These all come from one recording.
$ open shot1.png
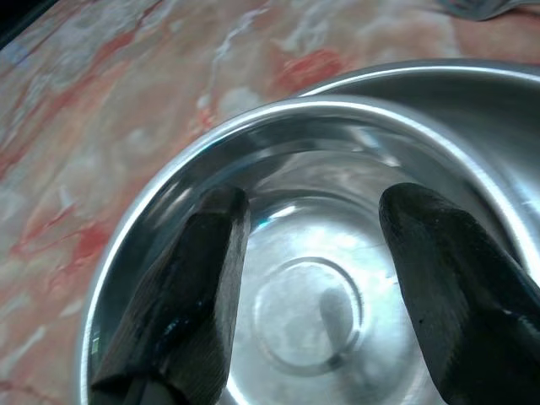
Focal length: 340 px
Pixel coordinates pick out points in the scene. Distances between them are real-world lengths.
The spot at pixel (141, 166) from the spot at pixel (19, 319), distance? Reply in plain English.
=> Measured in 3D, the distance from the spot at pixel (141, 166) to the spot at pixel (19, 319) is 5.0 in.
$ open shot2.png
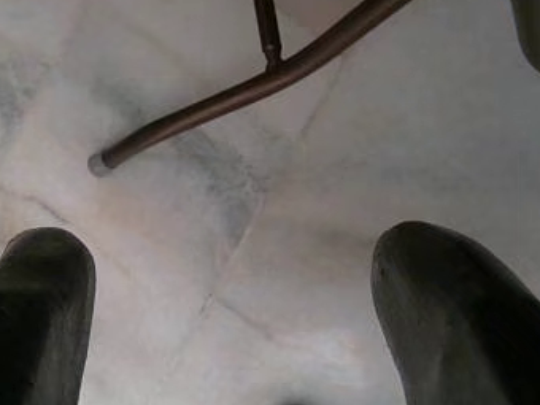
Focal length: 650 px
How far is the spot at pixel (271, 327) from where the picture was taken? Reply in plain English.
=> Measured from the camera, the spot at pixel (271, 327) is 26.6 in away.
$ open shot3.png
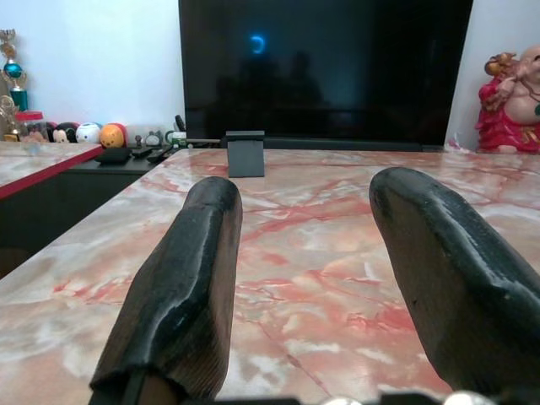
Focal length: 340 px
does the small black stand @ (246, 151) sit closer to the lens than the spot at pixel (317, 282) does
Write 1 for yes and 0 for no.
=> 0
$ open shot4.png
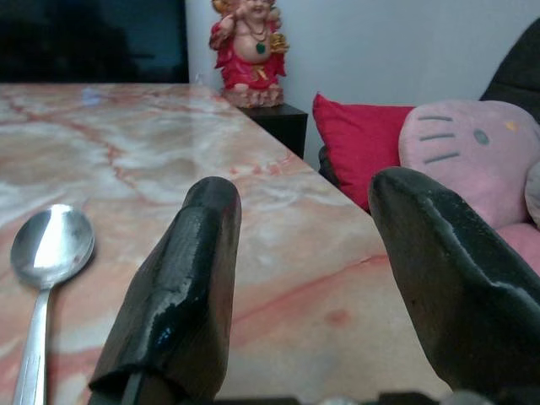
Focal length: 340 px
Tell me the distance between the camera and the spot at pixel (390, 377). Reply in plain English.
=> The distance from the camera to the spot at pixel (390, 377) is 5.5 in.
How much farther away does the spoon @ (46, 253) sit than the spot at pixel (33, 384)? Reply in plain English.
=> Relative to the spot at pixel (33, 384), the spoon @ (46, 253) is further back by 2.0 in.
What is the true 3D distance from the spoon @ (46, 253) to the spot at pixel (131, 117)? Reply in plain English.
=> The straight-line distance between the spoon @ (46, 253) and the spot at pixel (131, 117) is 14.7 in.
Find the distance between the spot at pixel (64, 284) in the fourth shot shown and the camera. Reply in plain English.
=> The range from the camera to the spot at pixel (64, 284) in the fourth shot shown is 7.1 in.
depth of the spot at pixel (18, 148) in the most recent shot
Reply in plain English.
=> The distance from the camera to the spot at pixel (18, 148) in the most recent shot is 14.5 in.
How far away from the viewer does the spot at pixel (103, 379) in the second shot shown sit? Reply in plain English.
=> Relative to the camera, the spot at pixel (103, 379) in the second shot shown sits at a depth of 25.9 in.
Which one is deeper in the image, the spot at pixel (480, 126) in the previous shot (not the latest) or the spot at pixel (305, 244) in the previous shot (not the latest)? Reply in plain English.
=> Comparing the spot at pixel (305, 244) in the previous shot (not the latest) with the spot at pixel (480, 126) in the previous shot (not the latest), the object at greater depth is the spot at pixel (480, 126) in the previous shot (not the latest).
